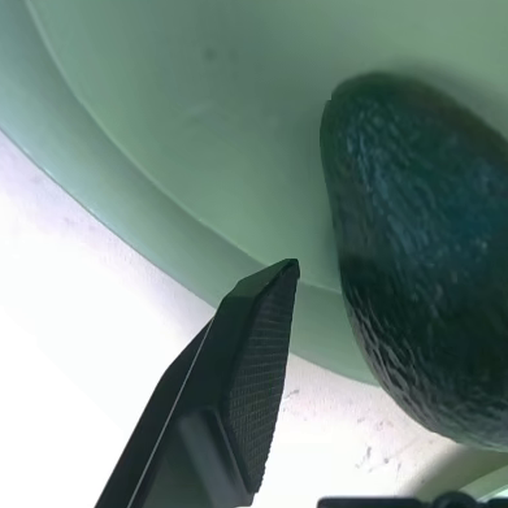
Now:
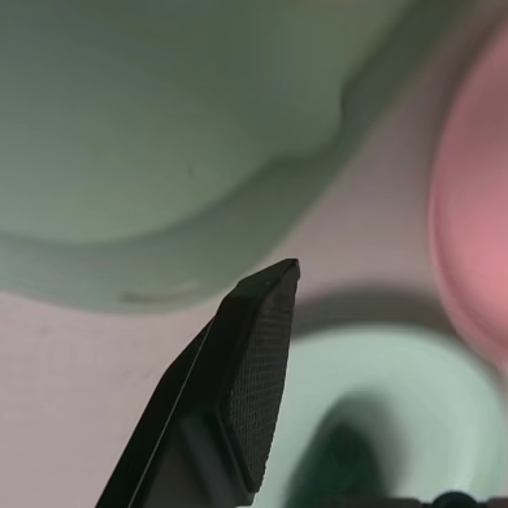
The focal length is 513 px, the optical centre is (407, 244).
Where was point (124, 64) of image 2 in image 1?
[436, 80]
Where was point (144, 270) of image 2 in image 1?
hidden
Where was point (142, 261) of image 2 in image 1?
hidden
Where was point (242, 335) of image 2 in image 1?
on the gripper
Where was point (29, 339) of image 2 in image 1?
hidden
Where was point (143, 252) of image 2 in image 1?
hidden
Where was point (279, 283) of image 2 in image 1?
on the gripper
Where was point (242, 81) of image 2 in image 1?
out of view
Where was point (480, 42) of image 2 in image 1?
out of view
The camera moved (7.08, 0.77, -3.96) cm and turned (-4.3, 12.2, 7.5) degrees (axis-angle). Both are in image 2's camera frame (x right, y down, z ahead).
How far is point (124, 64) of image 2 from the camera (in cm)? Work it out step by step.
Same point in image 1: (436, 80)
Lens distortion: small
With the camera's turn undone = (436, 80) rotated by (4.3, -12.2, -7.5) degrees = (300, 38)
Shift in x = 300 − 124 = 176 px
Pixels from centre = 300 − 407 = -107 px
Depth = (focal length × move right − pixels from centre × move ahead) / shift = (513 × 7.08 − (-107) × (-3.96)) / 176 = (3632.04 − 423.72) / 176 = 3208.32 / 176 = 18.2 cm
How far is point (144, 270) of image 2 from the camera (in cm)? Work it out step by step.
Same point in image 1: hidden, so can't triangulate
Depth ≈ 20.0 cm
